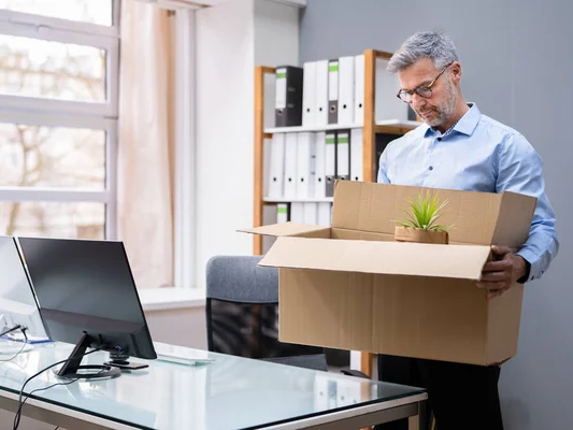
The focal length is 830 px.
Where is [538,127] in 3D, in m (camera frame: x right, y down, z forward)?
(1.04, -0.36, 3.47)

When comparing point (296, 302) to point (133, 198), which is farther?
point (133, 198)

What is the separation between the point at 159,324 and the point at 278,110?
1167 millimetres

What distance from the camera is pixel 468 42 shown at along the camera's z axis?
3.73 metres

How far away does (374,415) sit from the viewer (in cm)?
192

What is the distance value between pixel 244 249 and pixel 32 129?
123cm

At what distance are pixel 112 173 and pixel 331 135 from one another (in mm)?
1341

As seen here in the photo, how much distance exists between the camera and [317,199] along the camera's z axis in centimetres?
384

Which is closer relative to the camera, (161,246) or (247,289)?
(247,289)

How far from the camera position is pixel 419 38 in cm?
225

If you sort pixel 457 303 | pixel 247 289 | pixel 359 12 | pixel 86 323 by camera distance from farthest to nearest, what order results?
pixel 359 12, pixel 247 289, pixel 86 323, pixel 457 303

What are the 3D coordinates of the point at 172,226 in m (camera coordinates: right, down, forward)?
(-0.63, 0.06, 4.57)

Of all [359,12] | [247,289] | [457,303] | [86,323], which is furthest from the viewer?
[359,12]

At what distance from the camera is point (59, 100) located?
4253mm

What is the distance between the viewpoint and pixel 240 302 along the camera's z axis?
9.20ft

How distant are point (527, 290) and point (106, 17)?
8.51 ft

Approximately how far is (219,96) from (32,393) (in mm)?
2601

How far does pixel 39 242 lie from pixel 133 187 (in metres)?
2.15

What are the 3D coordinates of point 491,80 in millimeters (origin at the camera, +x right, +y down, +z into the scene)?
(893, -587, 3643)

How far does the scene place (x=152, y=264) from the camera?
14.6 feet

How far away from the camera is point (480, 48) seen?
12.1 ft

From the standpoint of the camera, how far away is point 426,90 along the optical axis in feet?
7.34

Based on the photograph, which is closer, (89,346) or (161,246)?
(89,346)
